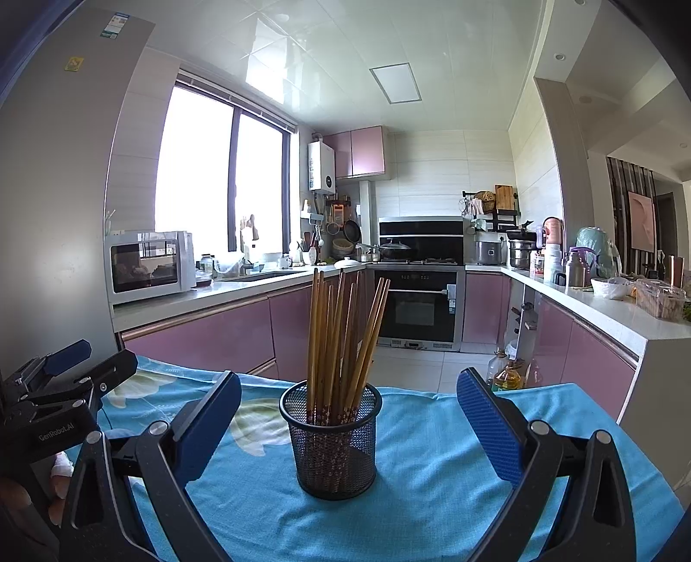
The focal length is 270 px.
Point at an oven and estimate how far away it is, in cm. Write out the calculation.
Position in the image: (423, 311)
Endpoints: (417, 348), (420, 265)
Apparent size = √((420 − 417)² + (348 − 265)²) = 83 px
Actual size ≈ 77.3 cm
Distance from the camera = focal length × actual size / apparent size = 270 × 77.3 / 83 = 251.5 cm
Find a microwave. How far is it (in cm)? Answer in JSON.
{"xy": [145, 264], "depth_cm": 77.3}
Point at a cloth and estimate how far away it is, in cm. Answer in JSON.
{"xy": [435, 494], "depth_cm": 19.4}
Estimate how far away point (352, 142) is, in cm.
256.7
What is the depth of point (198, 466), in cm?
6.4
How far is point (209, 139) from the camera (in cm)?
146.7
